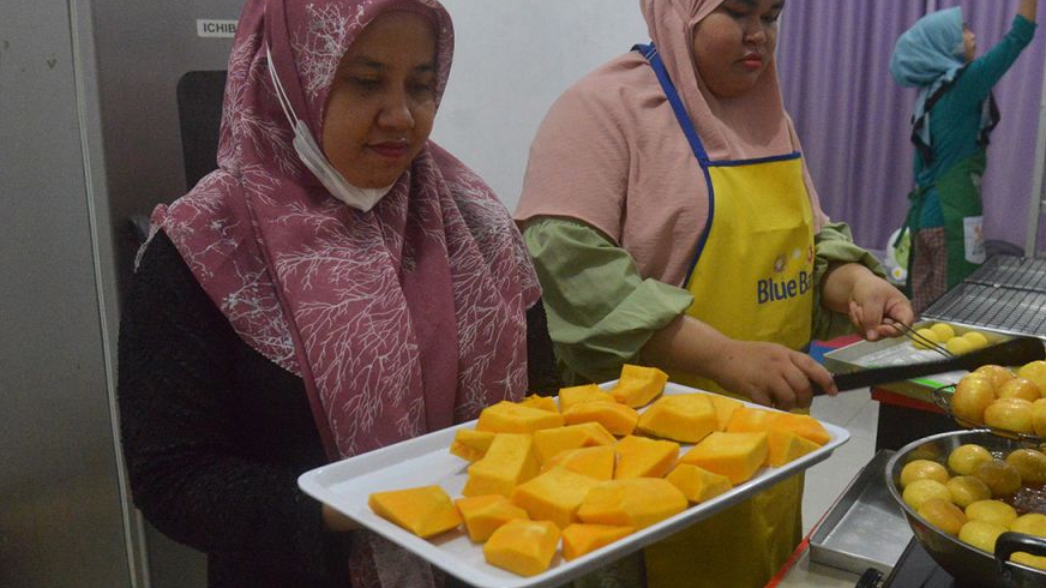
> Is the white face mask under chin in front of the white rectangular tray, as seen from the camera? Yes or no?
No.
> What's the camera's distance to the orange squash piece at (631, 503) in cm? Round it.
91
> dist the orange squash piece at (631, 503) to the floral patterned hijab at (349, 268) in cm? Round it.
41
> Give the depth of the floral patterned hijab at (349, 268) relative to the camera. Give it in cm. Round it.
116
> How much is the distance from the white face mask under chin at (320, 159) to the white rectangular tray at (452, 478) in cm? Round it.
35
